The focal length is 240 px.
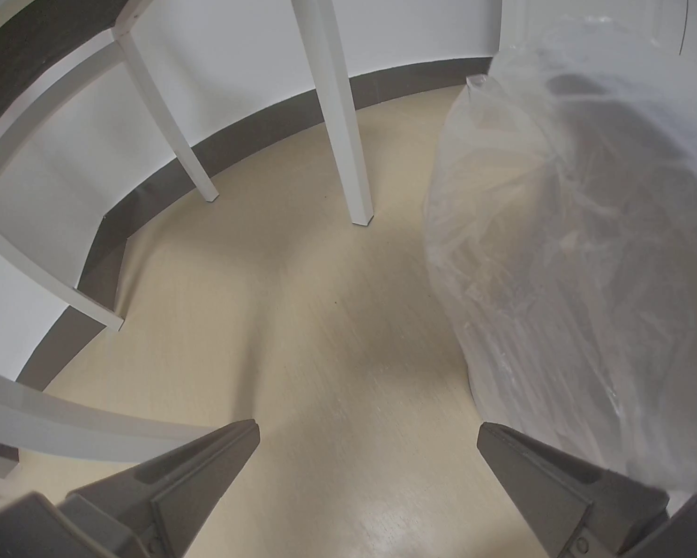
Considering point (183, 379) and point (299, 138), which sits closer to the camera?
point (183, 379)

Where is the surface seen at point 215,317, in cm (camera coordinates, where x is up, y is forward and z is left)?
(-5.1, 31.8, 19.0)

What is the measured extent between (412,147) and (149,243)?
622 mm

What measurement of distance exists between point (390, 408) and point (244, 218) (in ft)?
1.30

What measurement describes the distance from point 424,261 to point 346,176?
14.3 cm

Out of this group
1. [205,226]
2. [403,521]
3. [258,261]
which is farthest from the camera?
[205,226]

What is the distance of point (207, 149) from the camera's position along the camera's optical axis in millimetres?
515

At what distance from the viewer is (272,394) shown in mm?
243

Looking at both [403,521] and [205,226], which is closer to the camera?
[403,521]

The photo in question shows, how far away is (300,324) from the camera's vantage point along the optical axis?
0.28 m

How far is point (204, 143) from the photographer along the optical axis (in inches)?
19.77

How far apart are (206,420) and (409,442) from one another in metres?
0.24

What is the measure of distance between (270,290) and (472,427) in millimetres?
289

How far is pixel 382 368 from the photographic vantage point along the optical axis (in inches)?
9.29

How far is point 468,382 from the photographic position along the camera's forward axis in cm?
20.9

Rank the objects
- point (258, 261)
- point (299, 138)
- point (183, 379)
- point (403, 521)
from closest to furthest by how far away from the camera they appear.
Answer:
point (403, 521) < point (183, 379) < point (258, 261) < point (299, 138)

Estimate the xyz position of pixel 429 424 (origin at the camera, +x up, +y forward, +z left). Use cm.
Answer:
(-13.6, 19.6, -7.5)

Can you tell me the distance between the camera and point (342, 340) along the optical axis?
0.26m

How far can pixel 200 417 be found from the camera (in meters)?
0.24

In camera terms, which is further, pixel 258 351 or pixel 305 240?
pixel 305 240

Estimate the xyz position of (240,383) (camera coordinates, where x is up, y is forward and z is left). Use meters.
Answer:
(-0.120, 0.257, 0.130)

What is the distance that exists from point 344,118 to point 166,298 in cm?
39.3

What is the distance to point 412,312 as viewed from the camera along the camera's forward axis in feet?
0.86
